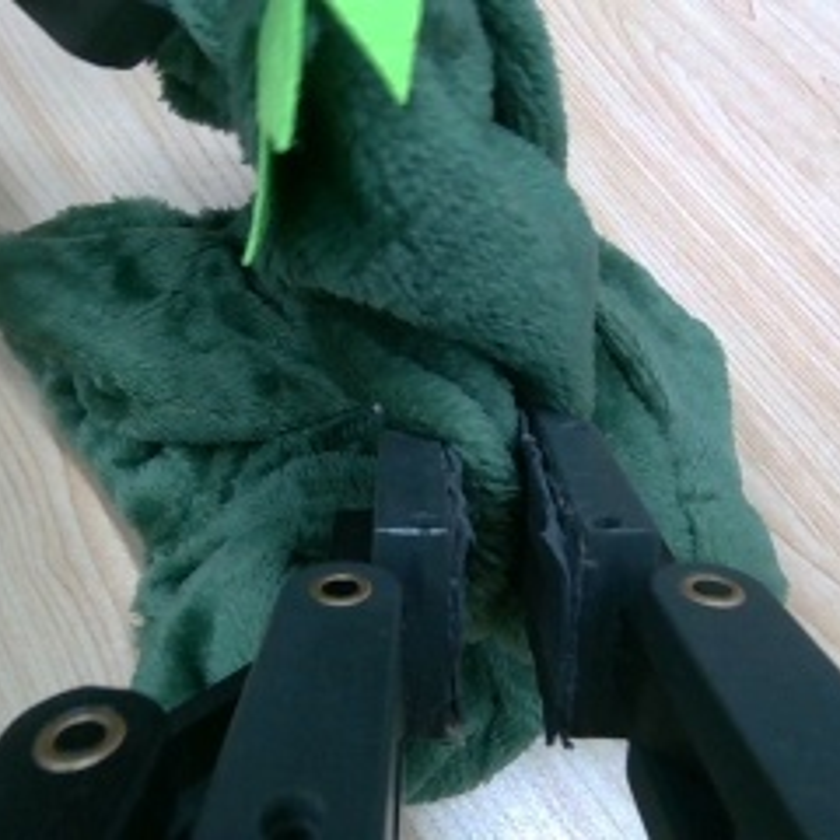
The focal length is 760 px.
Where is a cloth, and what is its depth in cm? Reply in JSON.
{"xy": [432, 306], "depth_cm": 9.0}
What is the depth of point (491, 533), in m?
0.096
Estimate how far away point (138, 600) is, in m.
0.150
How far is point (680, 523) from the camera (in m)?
0.117
